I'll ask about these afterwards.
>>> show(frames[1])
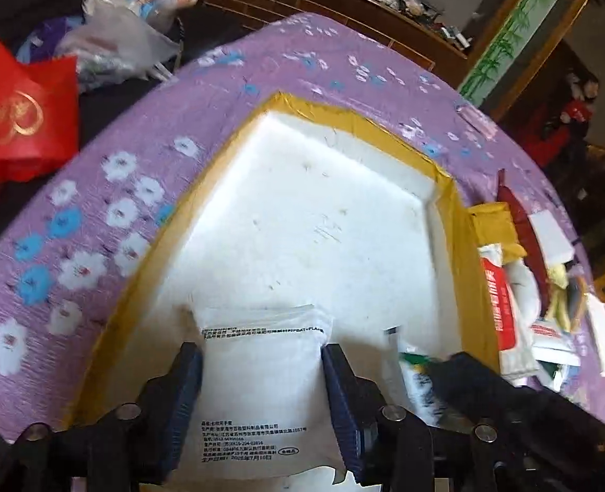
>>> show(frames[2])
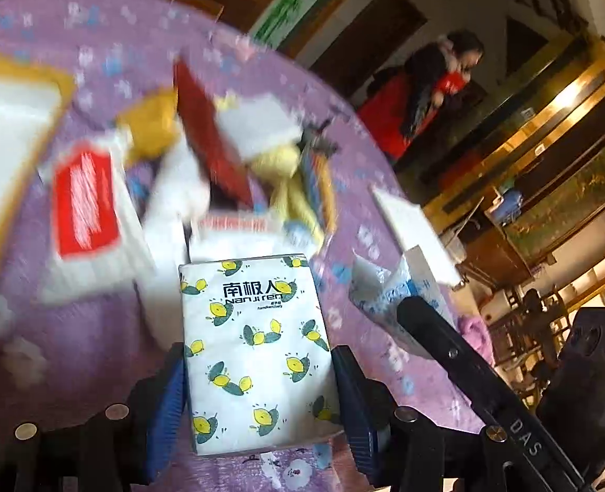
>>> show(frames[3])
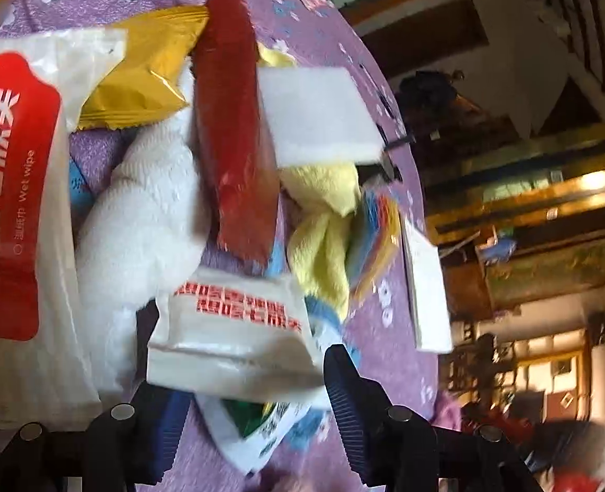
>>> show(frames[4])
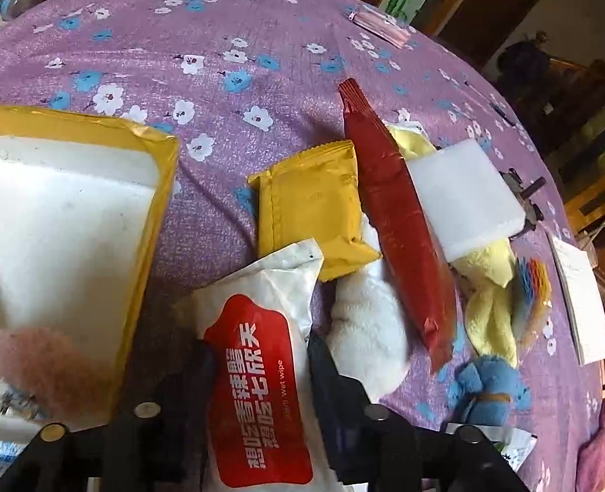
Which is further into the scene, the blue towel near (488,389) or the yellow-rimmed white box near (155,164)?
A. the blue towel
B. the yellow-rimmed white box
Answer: A. the blue towel
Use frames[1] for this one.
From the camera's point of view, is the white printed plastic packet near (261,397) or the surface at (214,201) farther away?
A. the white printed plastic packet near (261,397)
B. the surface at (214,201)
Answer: B. the surface at (214,201)
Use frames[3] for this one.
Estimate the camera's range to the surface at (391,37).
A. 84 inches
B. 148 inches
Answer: B. 148 inches
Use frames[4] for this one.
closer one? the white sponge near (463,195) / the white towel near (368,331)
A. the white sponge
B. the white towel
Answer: B. the white towel
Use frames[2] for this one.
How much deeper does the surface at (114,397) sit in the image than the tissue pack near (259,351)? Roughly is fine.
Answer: 1 inch.
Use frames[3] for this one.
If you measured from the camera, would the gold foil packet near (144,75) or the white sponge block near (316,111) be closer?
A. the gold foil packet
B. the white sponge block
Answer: A. the gold foil packet
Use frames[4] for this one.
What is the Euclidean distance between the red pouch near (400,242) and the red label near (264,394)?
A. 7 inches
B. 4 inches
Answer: B. 4 inches
